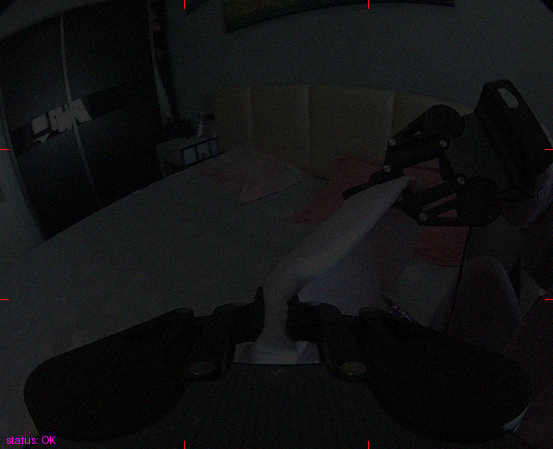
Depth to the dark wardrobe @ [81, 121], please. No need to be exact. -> 1.7 metres
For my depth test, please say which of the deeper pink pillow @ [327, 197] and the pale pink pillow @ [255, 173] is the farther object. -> The pale pink pillow
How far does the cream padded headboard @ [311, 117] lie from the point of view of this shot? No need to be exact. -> 1.3 metres
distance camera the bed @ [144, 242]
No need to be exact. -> 1.1 metres
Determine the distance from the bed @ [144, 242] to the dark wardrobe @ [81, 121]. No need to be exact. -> 1.7 metres
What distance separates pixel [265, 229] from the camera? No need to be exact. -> 1.1 metres
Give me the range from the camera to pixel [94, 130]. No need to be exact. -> 1.8 metres
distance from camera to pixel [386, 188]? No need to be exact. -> 0.2 metres
